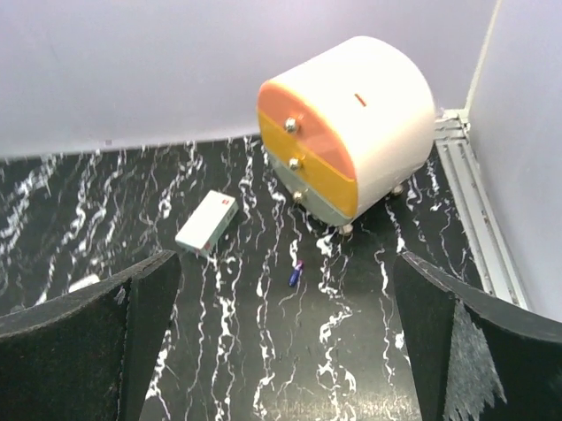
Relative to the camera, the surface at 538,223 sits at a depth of 526 mm.
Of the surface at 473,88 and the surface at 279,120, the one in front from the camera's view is the surface at 279,120.
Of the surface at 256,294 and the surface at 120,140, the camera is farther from the surface at 120,140.
